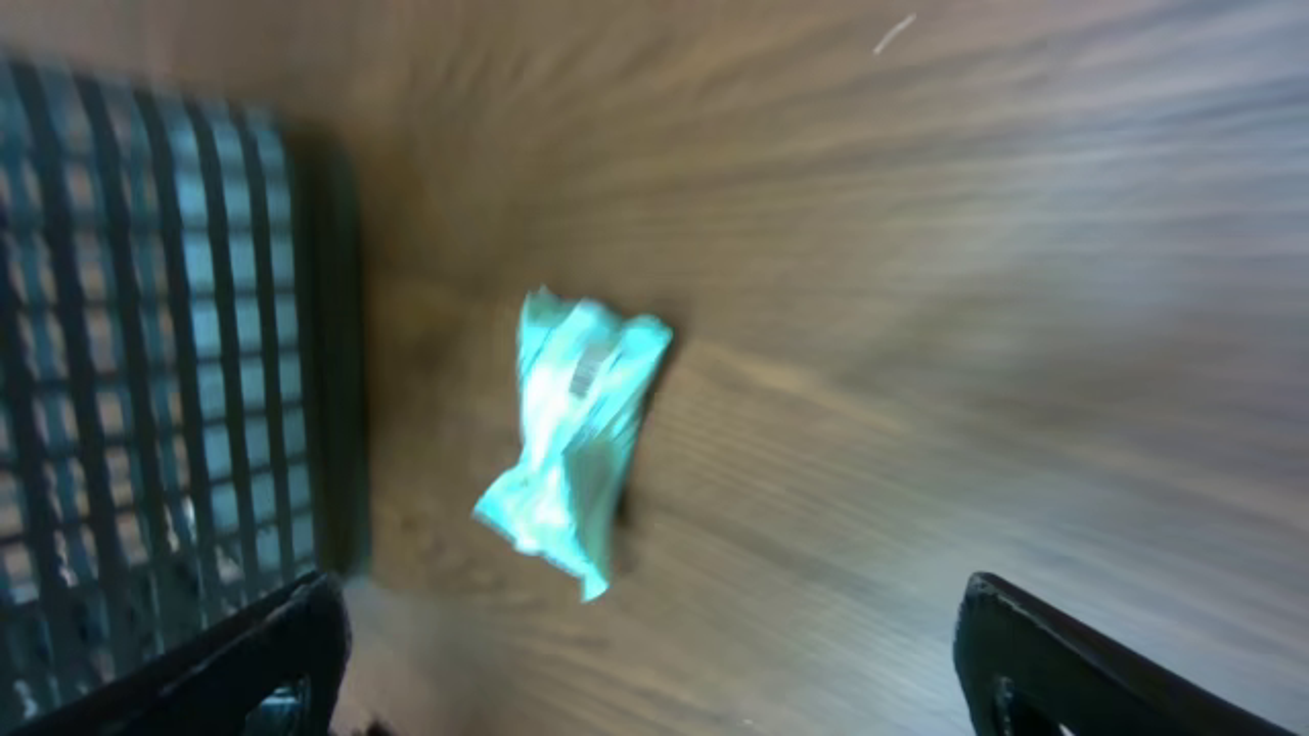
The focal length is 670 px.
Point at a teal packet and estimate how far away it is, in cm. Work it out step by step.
Pixel: (588, 354)
Endpoints: (538, 554), (601, 307)
Apparent size = sqrt((601 - 538)^2 + (554 - 307)^2) = 255 px
Real size: about 11.3 cm
Distance = focal length * real size / apparent size = 670 * 11.3 / 255 = 29.7 cm
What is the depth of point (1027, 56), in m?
0.189
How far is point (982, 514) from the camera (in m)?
0.214
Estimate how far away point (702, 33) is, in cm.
25.5
